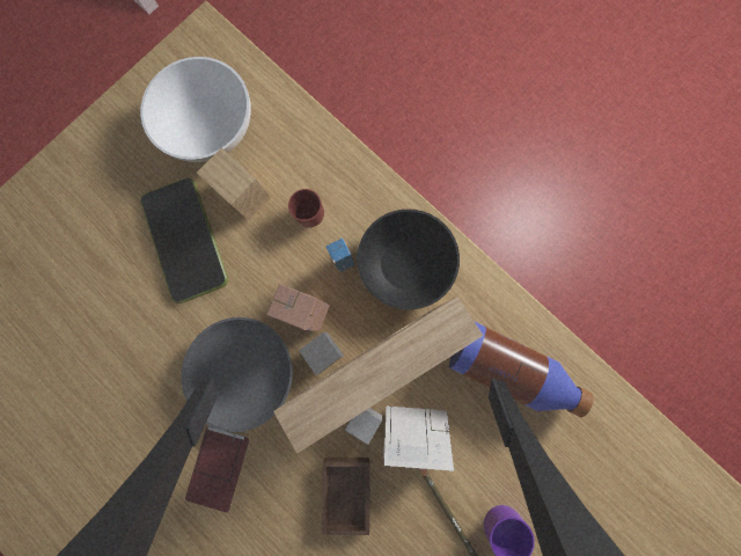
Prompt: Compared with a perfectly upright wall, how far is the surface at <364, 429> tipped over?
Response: 90°.

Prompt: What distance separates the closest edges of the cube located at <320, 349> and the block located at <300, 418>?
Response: 6 mm.

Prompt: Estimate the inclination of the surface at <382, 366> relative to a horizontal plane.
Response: 0°.

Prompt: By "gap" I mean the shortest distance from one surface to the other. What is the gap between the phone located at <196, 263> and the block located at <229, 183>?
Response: 23 mm.

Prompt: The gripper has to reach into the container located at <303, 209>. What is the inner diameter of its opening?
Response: 36 mm.

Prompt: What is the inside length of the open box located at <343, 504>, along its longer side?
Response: 67 mm.

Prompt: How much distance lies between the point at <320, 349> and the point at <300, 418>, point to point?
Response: 130 mm.

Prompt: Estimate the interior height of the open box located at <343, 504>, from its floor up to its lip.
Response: 14 mm.

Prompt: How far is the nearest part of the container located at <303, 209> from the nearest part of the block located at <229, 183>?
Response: 35 mm.

